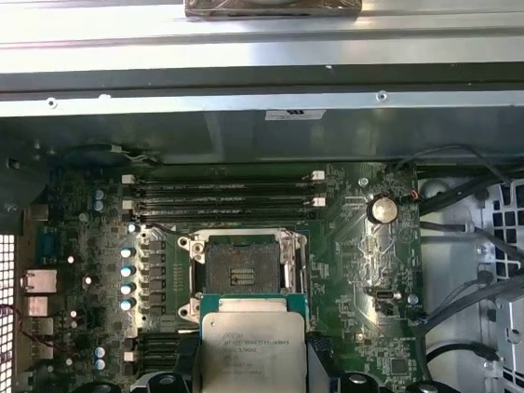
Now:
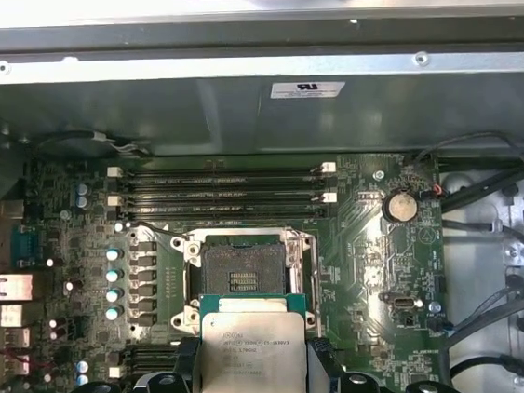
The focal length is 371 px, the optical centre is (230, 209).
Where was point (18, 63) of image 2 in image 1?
[63, 99]
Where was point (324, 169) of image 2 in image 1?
[314, 177]
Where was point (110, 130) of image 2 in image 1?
[125, 143]
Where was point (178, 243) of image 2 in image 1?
[184, 242]
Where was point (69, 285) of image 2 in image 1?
[88, 279]
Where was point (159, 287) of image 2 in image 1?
[167, 281]
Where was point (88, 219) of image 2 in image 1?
[104, 221]
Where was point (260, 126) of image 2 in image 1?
[256, 140]
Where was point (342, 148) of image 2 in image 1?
[330, 158]
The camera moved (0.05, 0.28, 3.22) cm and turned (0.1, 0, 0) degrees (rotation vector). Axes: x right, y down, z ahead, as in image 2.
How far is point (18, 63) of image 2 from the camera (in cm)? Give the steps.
Same point in image 1: (63, 99)
Lens distortion: small
Corrected for the turn = (63, 99) rotated by (-0.1, 0, 0) degrees = (63, 100)
Shift in x = 63 − 18 = 45 px
Pixels from centre = 63 − 230 = -167 px
Depth = (focal length × move right − pixels from centre × move ahead) / shift = (371 × 0.05 − (-167) × 3.22) / 45 = (18.55 − (-537.74)) / 45 = 556.29 / 45 = 12.4 cm
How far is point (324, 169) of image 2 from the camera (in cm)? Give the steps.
Same point in image 1: (314, 177)
Lens distortion: small
Corrected for the turn = (314, 177) rotated by (-0.1, 0, 0) degrees = (314, 178)
Shift in x = 314 − 324 = -10 px
Pixels from centre = 314 − 230 = 84 px
Depth = (focal length × move right − pixels from centre × move ahead) / shift = (371 × 0.05 − 84 × 3.22) / (-10) = (18.55 − 270.48) / (-10) = -251.93 / (-10) = 25.2 cm
